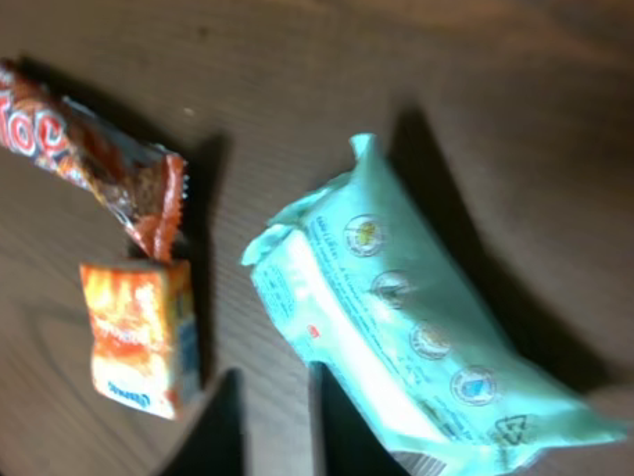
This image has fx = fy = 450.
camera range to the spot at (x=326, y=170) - 18.0cm
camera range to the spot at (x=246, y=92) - 19.0cm
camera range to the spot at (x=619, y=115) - 14.0cm
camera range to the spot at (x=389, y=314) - 13.9cm
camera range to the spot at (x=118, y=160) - 20.5cm
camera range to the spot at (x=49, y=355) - 28.4cm
